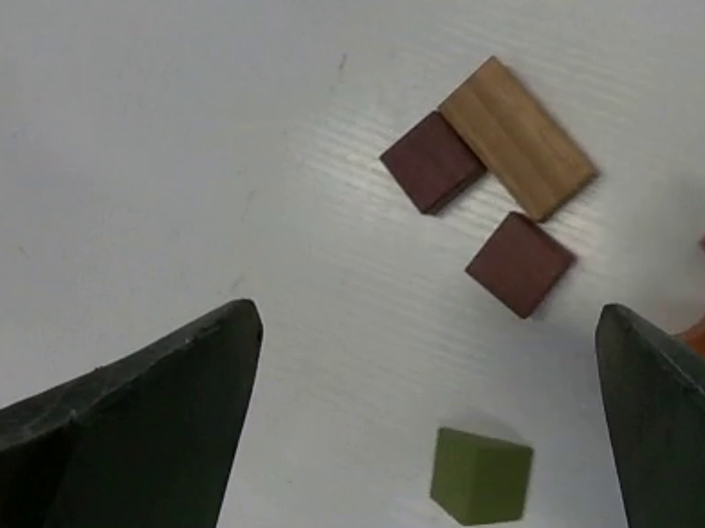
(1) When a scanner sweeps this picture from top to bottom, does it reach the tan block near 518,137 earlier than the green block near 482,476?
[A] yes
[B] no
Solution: A
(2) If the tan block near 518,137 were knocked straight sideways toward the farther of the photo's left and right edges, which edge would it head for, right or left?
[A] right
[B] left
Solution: B
